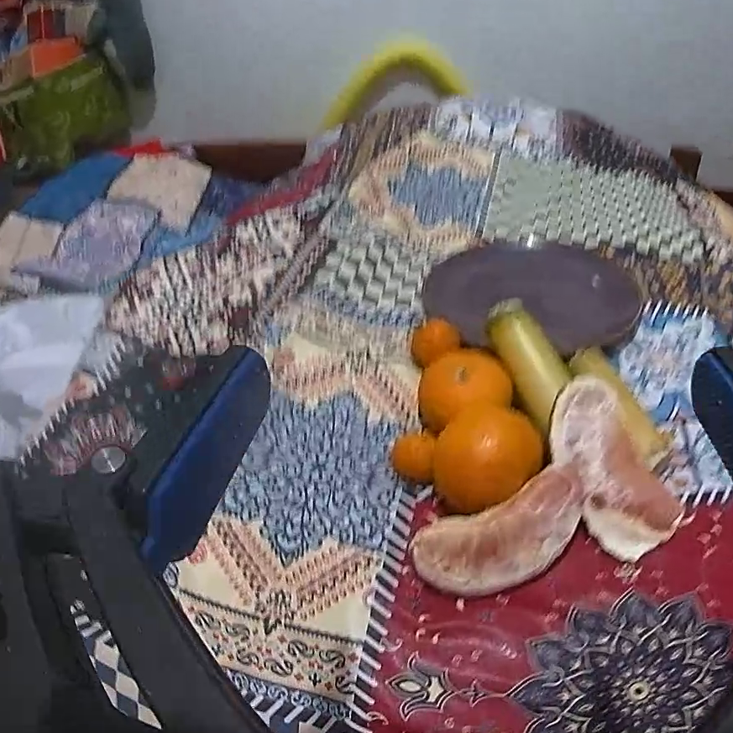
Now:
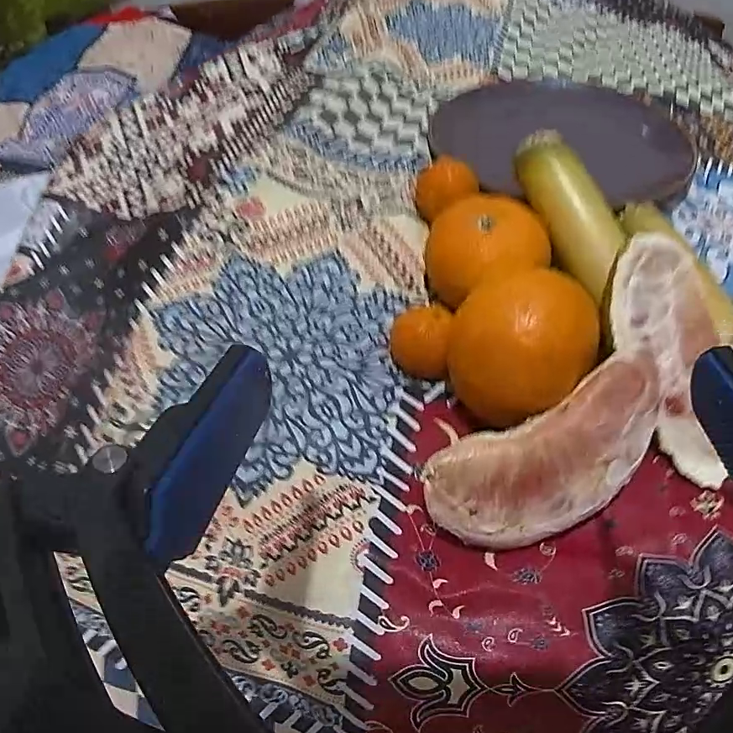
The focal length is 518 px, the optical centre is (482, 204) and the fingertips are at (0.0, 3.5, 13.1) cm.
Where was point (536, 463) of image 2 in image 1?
[491, 537]
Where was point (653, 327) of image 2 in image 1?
[584, 445]
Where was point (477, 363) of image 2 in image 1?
[452, 469]
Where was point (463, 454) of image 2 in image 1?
[439, 529]
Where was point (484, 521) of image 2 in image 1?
[454, 575]
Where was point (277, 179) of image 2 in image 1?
[303, 334]
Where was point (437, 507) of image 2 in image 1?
[421, 565]
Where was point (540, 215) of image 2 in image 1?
[504, 365]
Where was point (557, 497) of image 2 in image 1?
[507, 561]
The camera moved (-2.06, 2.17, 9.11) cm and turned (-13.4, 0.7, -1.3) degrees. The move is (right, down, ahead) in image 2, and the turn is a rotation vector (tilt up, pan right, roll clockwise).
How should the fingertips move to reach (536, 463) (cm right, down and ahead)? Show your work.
In image 1: (491, 537)
Lens distortion: too large to triangulate
Estimated depth ≈ 16.3 cm
Right of the camera ≈ 1.9 cm
Down from the camera ≈ 9.0 cm
Offset = (right, down, depth) − fingertips = (1.9, 9.0, 16.3) − (0.0, 3.5, 13.1) = (1.9, 5.5, 3.2) cm
Between the fingers? no
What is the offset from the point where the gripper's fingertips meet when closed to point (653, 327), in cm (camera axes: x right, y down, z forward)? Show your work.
In image 1: (584, 445)
Lens distortion: large, but it has little effect on this depth
Corrected for the turn = (584, 445) rotated by (13.4, -0.7, 1.3) degrees = (566, 311)
Disparity in x = 566 − 653 = -87 px
Pixels from centre = 566 − 482 = 84 px
Depth = (focal length × move right − pixels from centre × move ahead) / disparity = (518 × (-2.06) − 84 × 9.11) / (-87) = (-1067.08 − 765.24) / (-87) = -1832.32 / (-87) = 21.1 cm
Right of the camera ≈ 7.4 cm
Down from the camera ≈ 5.3 cm
Offset = (right, down, depth) − fingertips = (7.4, 5.3, 21.1) − (0.0, 3.5, 13.1) = (7.4, 1.8, 8.0) cm
Between the fingers? no
